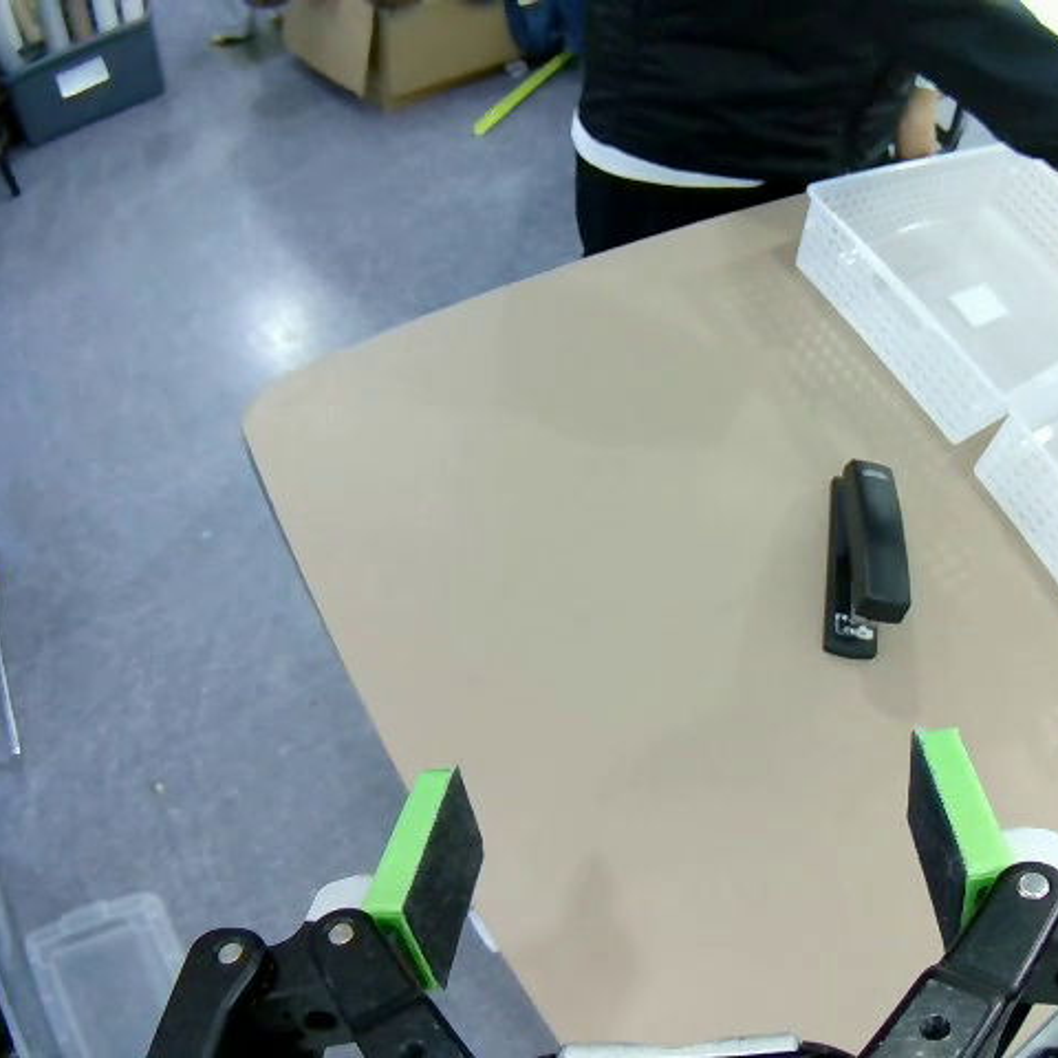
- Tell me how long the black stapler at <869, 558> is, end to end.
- 11.8 centimetres end to end.
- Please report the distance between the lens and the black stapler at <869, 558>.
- 42.6 centimetres.
